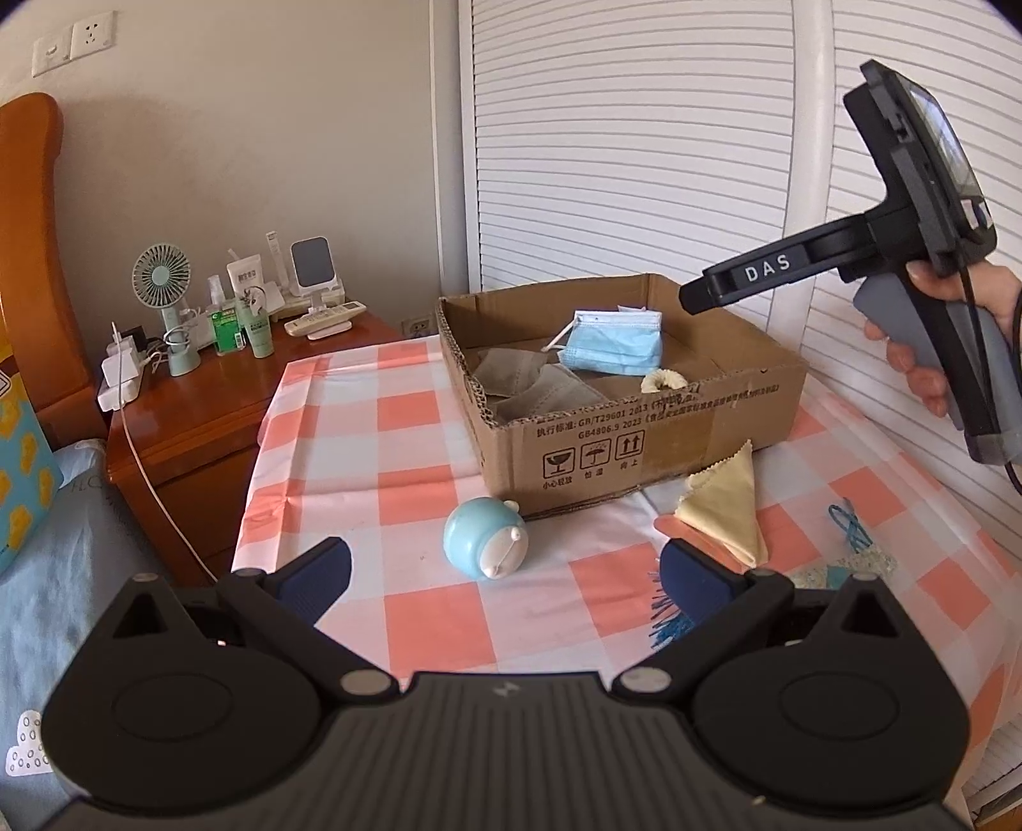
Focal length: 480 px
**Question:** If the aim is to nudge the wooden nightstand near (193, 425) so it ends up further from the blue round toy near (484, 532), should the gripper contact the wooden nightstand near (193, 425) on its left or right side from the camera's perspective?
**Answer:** right

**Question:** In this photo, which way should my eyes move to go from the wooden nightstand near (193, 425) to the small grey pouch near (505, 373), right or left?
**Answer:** right

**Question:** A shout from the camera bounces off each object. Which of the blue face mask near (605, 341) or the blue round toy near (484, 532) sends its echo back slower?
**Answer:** the blue face mask

